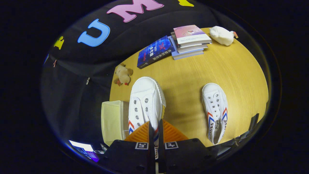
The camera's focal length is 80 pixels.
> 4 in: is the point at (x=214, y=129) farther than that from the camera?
yep
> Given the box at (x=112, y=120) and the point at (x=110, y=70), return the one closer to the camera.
Going with the box at (x=112, y=120).
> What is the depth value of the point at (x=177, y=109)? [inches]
The point at (x=177, y=109) sits about 11.9 in away.
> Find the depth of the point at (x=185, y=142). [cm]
Looks like 6.3 cm.
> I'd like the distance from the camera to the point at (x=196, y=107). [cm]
Estimated at 26.3 cm.
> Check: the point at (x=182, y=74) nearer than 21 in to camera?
yep
